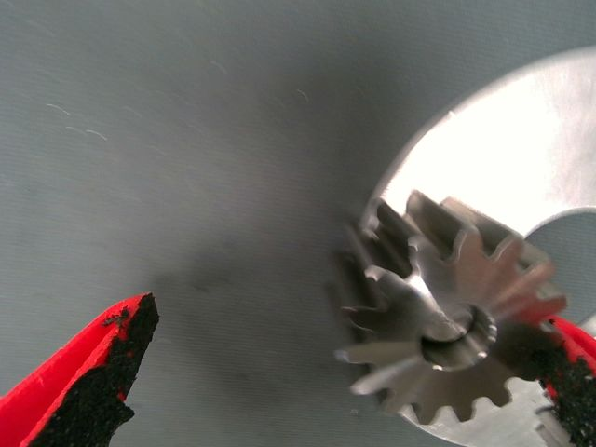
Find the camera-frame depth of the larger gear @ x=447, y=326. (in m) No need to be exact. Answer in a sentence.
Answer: Measured from the camera, the larger gear @ x=447, y=326 is 0.08 meters away.
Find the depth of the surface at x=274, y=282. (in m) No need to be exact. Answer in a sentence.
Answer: Measured from the camera, the surface at x=274, y=282 is 0.11 meters away.
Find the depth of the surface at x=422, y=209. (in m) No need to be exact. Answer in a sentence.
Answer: Measured from the camera, the surface at x=422, y=209 is 0.09 meters away.
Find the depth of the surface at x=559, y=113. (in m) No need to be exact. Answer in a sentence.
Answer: Measured from the camera, the surface at x=559, y=113 is 0.10 meters away.
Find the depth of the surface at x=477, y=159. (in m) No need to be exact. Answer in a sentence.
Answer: Measured from the camera, the surface at x=477, y=159 is 0.10 meters away.
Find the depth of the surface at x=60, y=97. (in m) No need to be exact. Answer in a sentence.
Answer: Measured from the camera, the surface at x=60, y=97 is 0.09 meters away.
